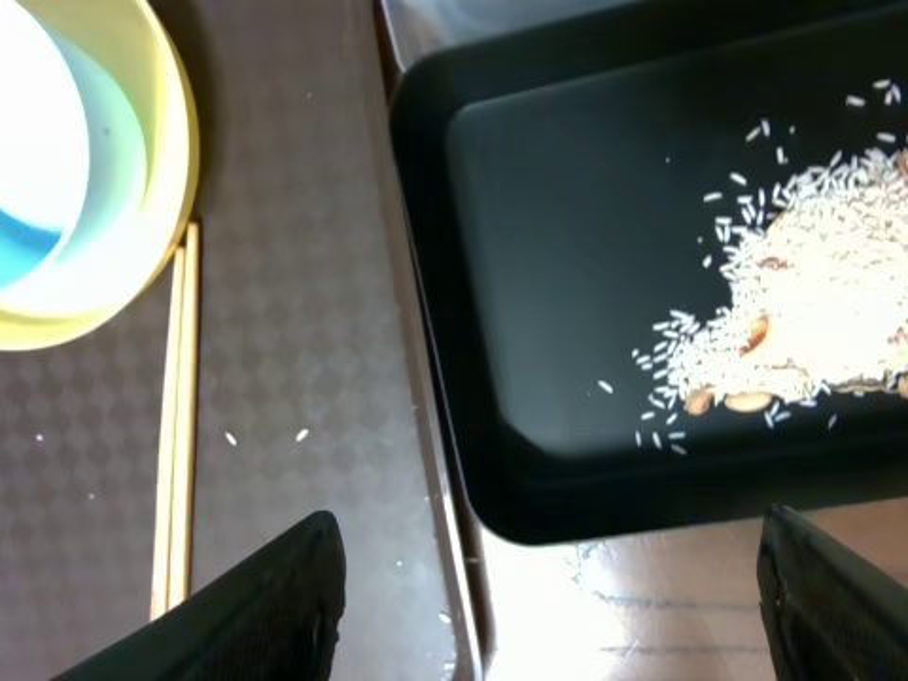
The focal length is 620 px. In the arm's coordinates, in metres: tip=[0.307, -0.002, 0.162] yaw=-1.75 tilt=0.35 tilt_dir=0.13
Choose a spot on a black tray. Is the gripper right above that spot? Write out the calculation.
Black tray: pixel (572, 123)
Where the gripper would land: (583, 383)
Offset right in the image ≈ -0.006 m
Offset up in the image ≈ 0.107 m
Image right, in the arm's axes = (cos(yaw), sin(yaw)) = (cos(-1.75), sin(-1.75)) = (-0.178, -0.984)
Image up, in the arm's axes = (-sin(yaw), cos(yaw)) = (0.984, -0.178)
Move = offset right × image right + offset up × image up = -0.006 × (-0.178, -0.984) + 0.107 × (0.984, -0.178) = (0.106, -0.013) m
Goal = tip + move = (0.307, -0.002) + (0.106, -0.013) = (0.413, -0.015) m
Length of the move = √(0.106² + (-0.013)²) = 0.107 m
Lined up (within 0.02 m)? 0.107 ≥ 0.02, so no
